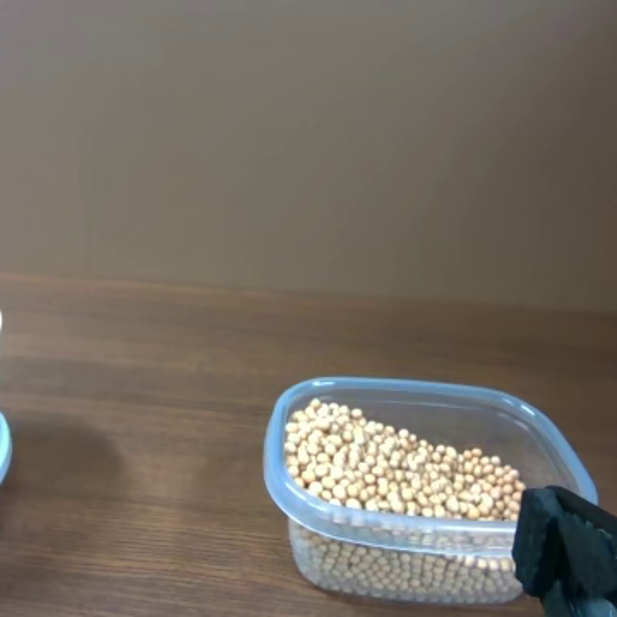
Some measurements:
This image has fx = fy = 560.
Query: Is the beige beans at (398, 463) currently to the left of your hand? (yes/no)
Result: no
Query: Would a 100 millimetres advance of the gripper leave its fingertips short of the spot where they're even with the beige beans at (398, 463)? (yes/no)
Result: yes
